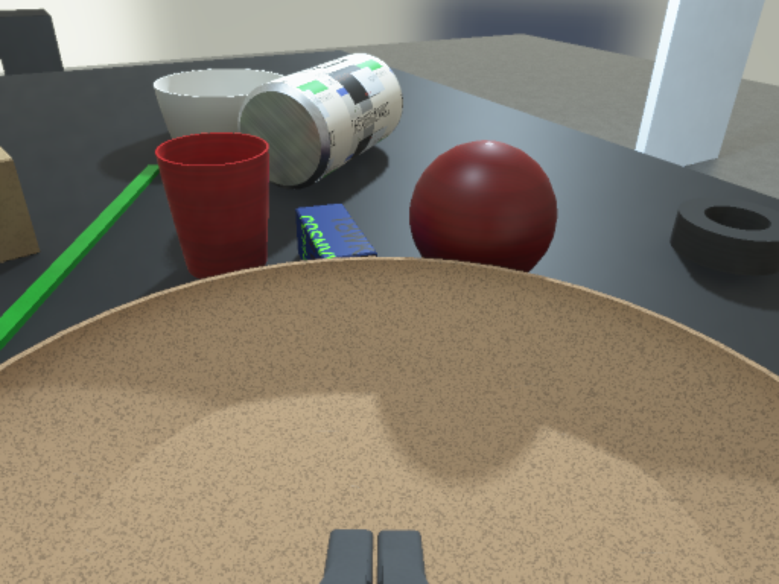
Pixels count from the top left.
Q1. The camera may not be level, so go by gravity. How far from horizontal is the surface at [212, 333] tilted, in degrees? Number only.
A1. 33

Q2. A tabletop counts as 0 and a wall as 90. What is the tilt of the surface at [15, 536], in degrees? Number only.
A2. 24

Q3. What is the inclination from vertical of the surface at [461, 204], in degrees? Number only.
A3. 27

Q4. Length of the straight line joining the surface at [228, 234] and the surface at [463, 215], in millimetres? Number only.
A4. 106

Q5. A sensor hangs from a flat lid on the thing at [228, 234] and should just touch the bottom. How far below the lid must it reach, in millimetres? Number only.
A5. 56

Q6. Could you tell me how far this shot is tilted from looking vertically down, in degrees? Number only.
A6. 60

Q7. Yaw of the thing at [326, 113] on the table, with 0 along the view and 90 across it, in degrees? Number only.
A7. 23

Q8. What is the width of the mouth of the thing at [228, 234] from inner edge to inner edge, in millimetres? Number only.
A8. 48

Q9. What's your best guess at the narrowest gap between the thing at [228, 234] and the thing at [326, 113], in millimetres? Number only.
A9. 71

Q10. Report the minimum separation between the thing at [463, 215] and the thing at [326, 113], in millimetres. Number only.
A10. 94

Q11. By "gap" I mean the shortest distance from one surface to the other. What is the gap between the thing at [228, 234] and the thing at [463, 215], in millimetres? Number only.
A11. 67

